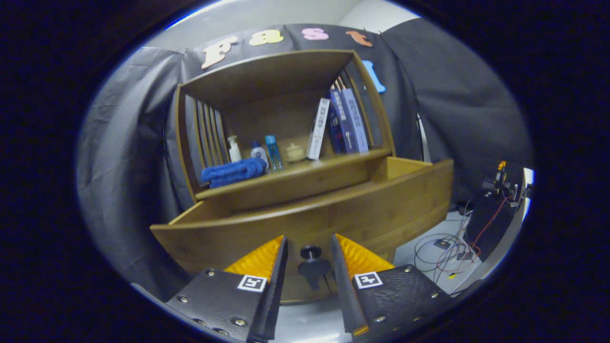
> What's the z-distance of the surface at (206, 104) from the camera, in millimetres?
447 millimetres
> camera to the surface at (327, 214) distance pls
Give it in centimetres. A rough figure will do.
15 centimetres
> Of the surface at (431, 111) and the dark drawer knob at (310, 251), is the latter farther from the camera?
no
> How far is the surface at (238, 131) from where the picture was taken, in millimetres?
638 millimetres
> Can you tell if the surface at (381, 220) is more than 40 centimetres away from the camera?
no
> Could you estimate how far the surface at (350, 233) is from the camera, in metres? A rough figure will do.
0.16 metres
